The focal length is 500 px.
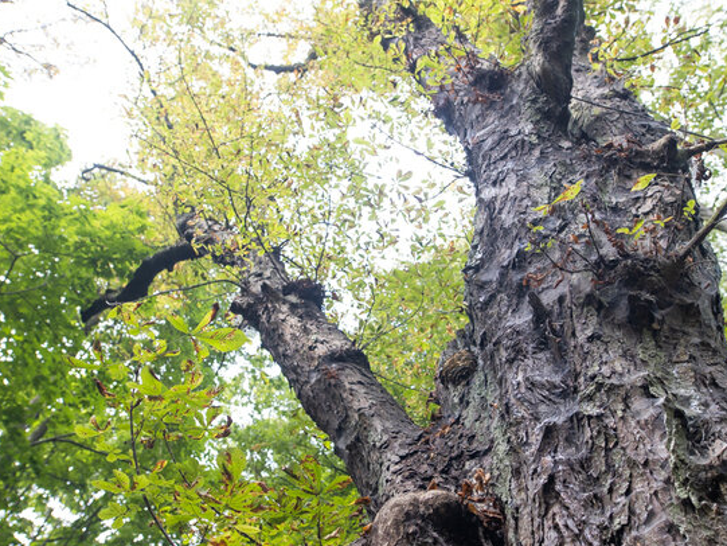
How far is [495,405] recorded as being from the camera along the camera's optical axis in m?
2.01

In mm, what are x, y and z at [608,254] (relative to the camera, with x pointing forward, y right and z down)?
(2021, 1015, -73)

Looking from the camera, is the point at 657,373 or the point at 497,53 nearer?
the point at 657,373

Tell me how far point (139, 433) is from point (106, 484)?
0.68 feet

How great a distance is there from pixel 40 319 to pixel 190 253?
1.47m

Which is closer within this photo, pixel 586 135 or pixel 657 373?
pixel 657 373

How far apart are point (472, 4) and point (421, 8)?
1.71 feet

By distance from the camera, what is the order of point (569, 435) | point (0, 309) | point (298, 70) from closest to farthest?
point (569, 435) < point (0, 309) < point (298, 70)

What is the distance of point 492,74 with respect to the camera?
136 inches

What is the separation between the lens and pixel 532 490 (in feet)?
5.16

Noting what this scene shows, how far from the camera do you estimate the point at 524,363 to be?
77.4 inches

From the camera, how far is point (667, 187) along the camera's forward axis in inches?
88.1

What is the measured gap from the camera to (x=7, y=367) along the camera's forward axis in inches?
176

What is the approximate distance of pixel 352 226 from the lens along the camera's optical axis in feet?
16.3

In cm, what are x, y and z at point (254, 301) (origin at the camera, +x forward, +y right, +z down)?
(374, -80, 22)

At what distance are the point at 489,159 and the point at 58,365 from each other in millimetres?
4197

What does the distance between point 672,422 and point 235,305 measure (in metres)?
2.99

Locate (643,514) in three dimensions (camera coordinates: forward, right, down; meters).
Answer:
(1.31, 0.77, 0.67)

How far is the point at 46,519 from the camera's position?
32.7 ft

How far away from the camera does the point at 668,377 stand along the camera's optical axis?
164 centimetres

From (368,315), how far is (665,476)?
3587 mm

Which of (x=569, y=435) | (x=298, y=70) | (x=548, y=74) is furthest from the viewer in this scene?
(x=298, y=70)

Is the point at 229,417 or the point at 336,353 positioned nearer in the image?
the point at 229,417
